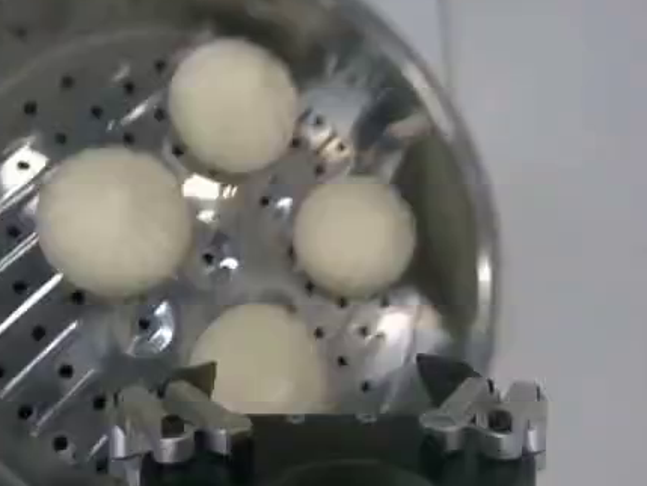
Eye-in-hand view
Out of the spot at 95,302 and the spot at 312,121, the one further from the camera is the spot at 312,121.
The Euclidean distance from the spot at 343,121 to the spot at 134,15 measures 13.6 centimetres.
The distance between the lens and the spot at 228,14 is 28.2 centimetres.
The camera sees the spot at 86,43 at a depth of 26.8 centimetres.
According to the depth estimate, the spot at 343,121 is 31.8 centimetres from the camera.
